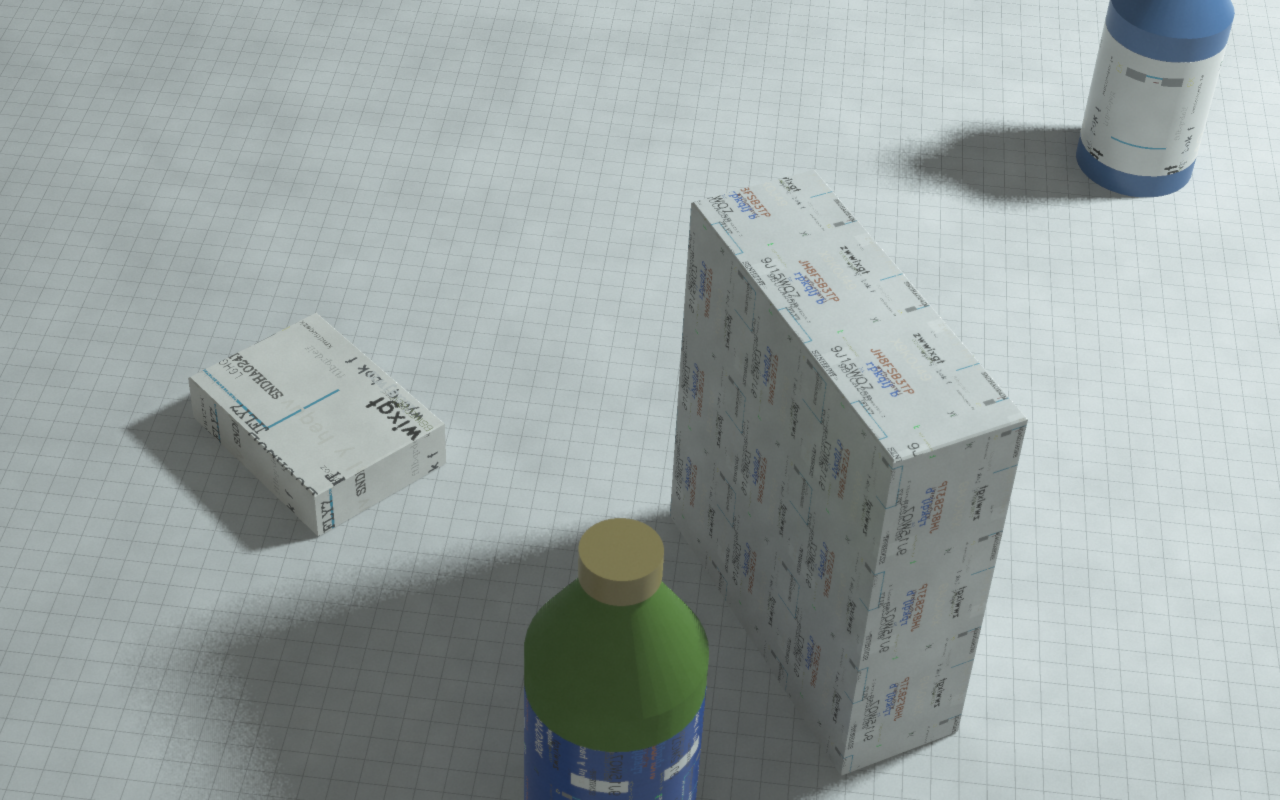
1. Which is the more faraway one, the spot at <152, 471> or the bottle @ <614, 678>?
A. the spot at <152, 471>
B. the bottle @ <614, 678>
A
2. Which is the more faraway one, the spot at <3, 591> or the box @ <838, 466>?
A. the box @ <838, 466>
B. the spot at <3, 591>
B
3. Which is the more faraway one, the spot at <541, 667> or the spot at <1261, 310>?
A. the spot at <1261, 310>
B. the spot at <541, 667>
A
4. Camera-to-spot at <561, 489> range?
A. 55.8 centimetres
B. 101.8 centimetres
B
5. At what distance from the camera does the spot at <431, 426> appear?
A. 100.6 centimetres
B. 937.5 centimetres
C. 445.5 centimetres
D. 211.7 centimetres
A
6. Using depth, how far is the box @ <838, 466> from the bottle @ <614, 678>?
A. 12.6 centimetres
B. 6.9 centimetres
A
7. Does the spot at <1027, 474> sit beyond the 250 centimetres mark from the camera?
A. Yes
B. No
B
